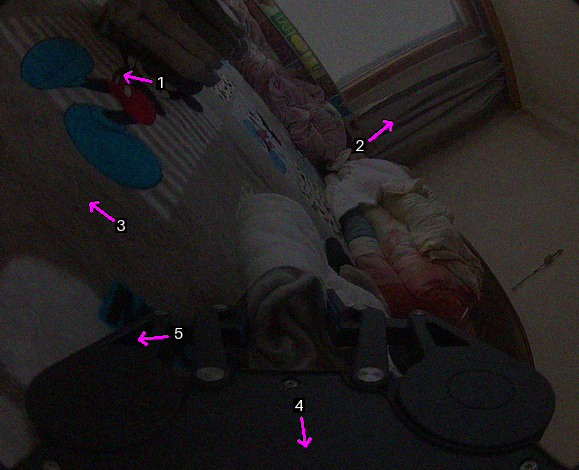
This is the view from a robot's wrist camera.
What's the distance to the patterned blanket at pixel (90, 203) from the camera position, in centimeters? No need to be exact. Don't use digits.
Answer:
fourteen centimetres
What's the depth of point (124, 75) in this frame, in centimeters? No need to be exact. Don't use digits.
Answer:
twenty-four centimetres
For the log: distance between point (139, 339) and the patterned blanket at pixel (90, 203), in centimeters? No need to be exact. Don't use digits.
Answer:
twelve centimetres
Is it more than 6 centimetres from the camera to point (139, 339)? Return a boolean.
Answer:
true
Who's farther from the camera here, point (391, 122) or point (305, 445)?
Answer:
point (391, 122)
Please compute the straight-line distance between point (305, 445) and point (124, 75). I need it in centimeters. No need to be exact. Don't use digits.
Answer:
thirty-seven centimetres
